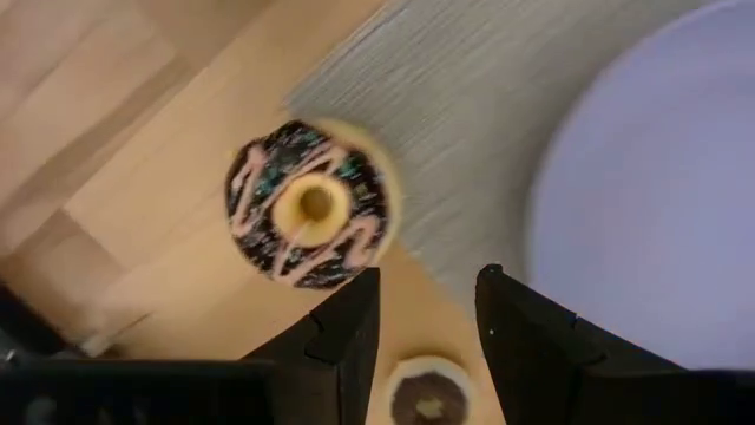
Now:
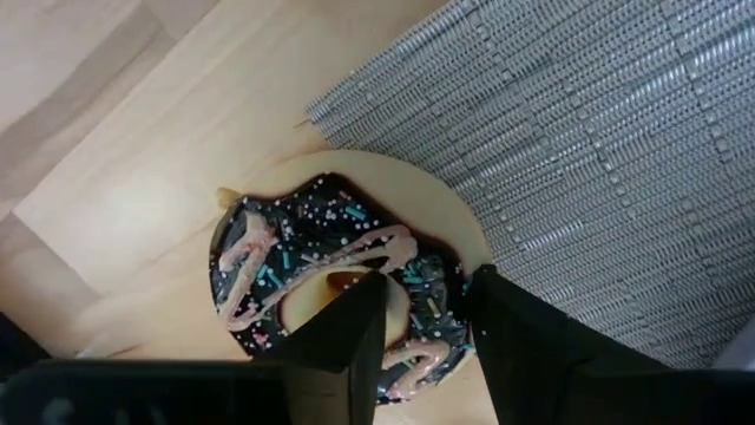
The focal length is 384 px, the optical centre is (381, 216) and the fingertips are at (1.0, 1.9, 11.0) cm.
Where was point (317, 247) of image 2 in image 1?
[290, 161]
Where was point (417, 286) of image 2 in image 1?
[351, 176]
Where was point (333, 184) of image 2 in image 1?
[297, 125]
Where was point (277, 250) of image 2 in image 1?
[267, 168]
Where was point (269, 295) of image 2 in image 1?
[264, 200]
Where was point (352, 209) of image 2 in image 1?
[307, 135]
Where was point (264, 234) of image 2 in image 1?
[260, 156]
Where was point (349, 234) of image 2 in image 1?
[307, 149]
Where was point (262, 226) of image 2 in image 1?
[260, 151]
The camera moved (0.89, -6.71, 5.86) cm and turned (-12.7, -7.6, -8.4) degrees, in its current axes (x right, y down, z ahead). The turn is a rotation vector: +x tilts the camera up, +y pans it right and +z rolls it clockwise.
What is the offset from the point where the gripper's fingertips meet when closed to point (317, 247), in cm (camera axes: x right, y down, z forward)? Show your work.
Same point in image 1: (290, 161)
Lens distortion: small
Corrected for the turn = (290, 161) rotated by (12.7, 7.6, 8.4) degrees = (354, 62)
Shift in y = 62 − 247 = -185 px
Pixels from centre = 62 − 216 = -154 px
Depth = (focal length × move down − pixels from centre × move ahead) ÷ shift = (384 × (-6.71) − (-154) × 5.86) ÷ (-185) = (-2576.64 − (-902.44)) ÷ (-185) = -1674.2 ÷ (-185) = 9.0 cm
Right of the camera = (x − centre x) × depth ÷ focal length = (317 − 381) × 9.0 ÷ 384 = -1.5 cm
Down from the camera = (y − centre y) × depth ÷ focal length = (247 − 216) × 9.0 ÷ 384 = 0.7 cm
Offset = (right, down, depth) − fingertips = (-1.5, 0.7, 9.0) − (1.0, 1.9, 11.0) = (-2.5, -1.2, -2.0) cm
Is that point where the fingertips would close? maybe
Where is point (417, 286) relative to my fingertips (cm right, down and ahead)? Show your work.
Same point in image 1: (351, 176)
Lens distortion: small
Corrected for the turn = (351, 176) rotated by (12.7, 7.6, 8.4) degrees = (415, 86)
Shift in y = 86 − 286 = -200 px
Pixels from centre = 86 − 216 = -130 px
Depth = (focal length × move down − pixels from centre × move ahead) ÷ shift = (384 × (-6.71) − (-130) × 5.86) ÷ (-200) = (-2576.64 − (-761.8)) ÷ (-200) = -1814.84 ÷ (-200) = 9.1 cm
Right of the camera = (x − centre x) × depth ÷ focal length = (417 − 381) × 9.1 ÷ 384 = 0.9 cm
Down from the camera = (y − centre y) × depth ÷ focal length = (286 − 216) × 9.1 ÷ 384 = 1.7 cm
Offset = (right, down, depth) − fingertips = (0.9, 1.7, 9.1) − (1.0, 1.9, 11.0) = (-0.1, -0.2, -1.9) cm
Is that point where the fingertips would close? yes
